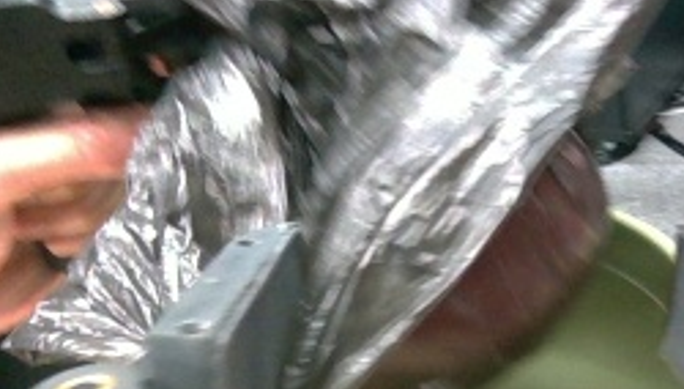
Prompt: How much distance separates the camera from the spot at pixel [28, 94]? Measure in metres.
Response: 0.176 metres.

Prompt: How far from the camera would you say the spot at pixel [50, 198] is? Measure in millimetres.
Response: 204 millimetres.

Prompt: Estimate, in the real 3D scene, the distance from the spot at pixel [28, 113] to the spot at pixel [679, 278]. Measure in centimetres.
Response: 17.3 centimetres.

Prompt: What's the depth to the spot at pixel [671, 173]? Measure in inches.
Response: 64.0 inches.

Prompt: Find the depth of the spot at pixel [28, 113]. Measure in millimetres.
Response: 182 millimetres.

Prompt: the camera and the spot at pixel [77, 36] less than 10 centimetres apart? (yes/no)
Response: No.

